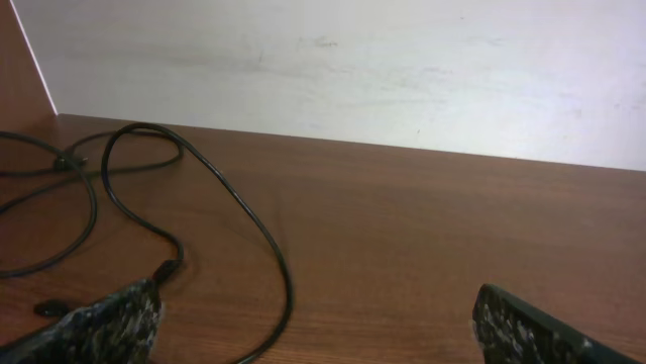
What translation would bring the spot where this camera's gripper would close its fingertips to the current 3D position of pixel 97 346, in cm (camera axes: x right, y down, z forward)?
(-4.7, 0.1, -2.7)

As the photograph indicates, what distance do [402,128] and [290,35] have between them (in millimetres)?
255

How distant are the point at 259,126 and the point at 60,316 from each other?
1.410 feet

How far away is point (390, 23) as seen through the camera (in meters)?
0.520

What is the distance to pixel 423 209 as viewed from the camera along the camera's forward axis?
0.448 meters

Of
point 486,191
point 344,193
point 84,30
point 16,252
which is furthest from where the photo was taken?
point 84,30

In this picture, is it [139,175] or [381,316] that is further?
[139,175]

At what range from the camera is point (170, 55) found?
570 mm

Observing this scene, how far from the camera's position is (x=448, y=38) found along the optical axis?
1.722ft

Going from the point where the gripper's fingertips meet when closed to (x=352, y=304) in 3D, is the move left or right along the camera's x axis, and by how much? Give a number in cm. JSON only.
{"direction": "right", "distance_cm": 2.8}

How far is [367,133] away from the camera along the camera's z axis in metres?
0.617

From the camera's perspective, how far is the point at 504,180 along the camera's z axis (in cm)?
54.0

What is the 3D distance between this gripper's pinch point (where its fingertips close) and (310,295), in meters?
0.226

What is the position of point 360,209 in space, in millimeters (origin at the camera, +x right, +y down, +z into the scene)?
(49, 36, 436)

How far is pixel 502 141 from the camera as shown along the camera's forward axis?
60.5 centimetres

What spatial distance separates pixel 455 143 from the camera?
61.4cm

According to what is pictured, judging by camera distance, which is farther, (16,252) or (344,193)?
(344,193)

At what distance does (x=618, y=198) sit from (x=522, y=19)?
1.061 feet

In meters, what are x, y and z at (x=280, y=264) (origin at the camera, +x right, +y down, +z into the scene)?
(-0.045, 0.085, 0.340)

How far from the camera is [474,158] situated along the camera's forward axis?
607 millimetres

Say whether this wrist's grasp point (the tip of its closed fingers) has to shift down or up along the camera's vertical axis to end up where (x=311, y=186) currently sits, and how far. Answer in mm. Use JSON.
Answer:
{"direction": "up", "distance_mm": 28}

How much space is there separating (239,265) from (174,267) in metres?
0.063

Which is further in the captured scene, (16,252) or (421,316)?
(16,252)

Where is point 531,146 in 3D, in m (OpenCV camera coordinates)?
(0.386, -0.068, 0.605)

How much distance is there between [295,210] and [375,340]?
0.196m

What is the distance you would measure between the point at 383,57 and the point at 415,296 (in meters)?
0.393

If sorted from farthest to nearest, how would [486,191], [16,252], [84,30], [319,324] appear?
[84,30] > [486,191] > [16,252] > [319,324]
